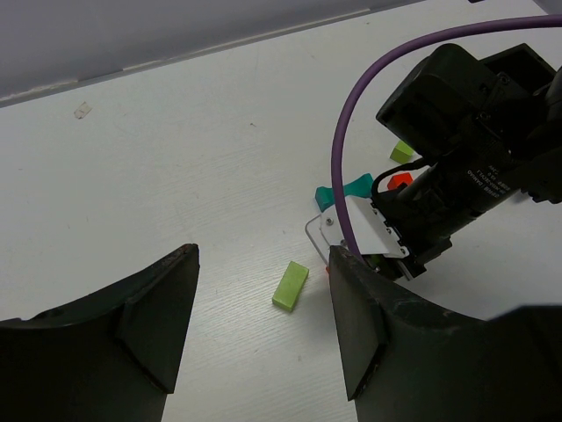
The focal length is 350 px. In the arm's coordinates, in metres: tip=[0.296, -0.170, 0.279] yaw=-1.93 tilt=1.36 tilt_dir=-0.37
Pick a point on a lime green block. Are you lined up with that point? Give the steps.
Lime green block: at (287, 292)
Spot straight below the gripper: (262, 337)
Gap right in the image ≈ 0.027 m
Gap up in the image ≈ 0.045 m
Image right, in the arm's axes = (cos(yaw), sin(yaw)) = (cos(-1.93), sin(-1.93)) = (-0.352, -0.936)
Image up, in the arm's axes = (-sin(yaw), cos(yaw)) = (0.936, -0.352)
Move = gap right · image right + gap up · image up = 0.027 · (-0.352, -0.936) + 0.045 · (0.936, -0.352) = (0.033, -0.041) m
New position = tip + move = (0.296, -0.170) + (0.033, -0.041) = (0.329, -0.211) m
Length of the move = √(0.033² + (-0.041)²) = 0.053 m
Lined up (within 0.02 m)? 0.053 ≥ 0.02, so no
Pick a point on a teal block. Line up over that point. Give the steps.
Teal block: at (360, 188)
Spot straight below the gripper: (262, 337)
Gap right in the image ≈ 0.124 m
Gap up in the image ≈ 0.184 m
Image right, in the arm's axes = (cos(yaw), sin(yaw)) = (cos(-1.93), sin(-1.93)) = (-0.352, -0.936)
Image up, in the arm's axes = (-sin(yaw), cos(yaw)) = (0.936, -0.352)
Move = gap right · image right + gap up · image up = 0.124 · (-0.352, -0.936) + 0.184 · (0.936, -0.352) = (0.129, -0.181) m
New position = tip + move = (0.296, -0.170) + (0.129, -0.181) = (0.425, -0.351) m
Length of the move = √(0.129² + (-0.181)²) = 0.222 m
Already lined up (within 0.02 m)? 0.222 ≥ 0.02, so no
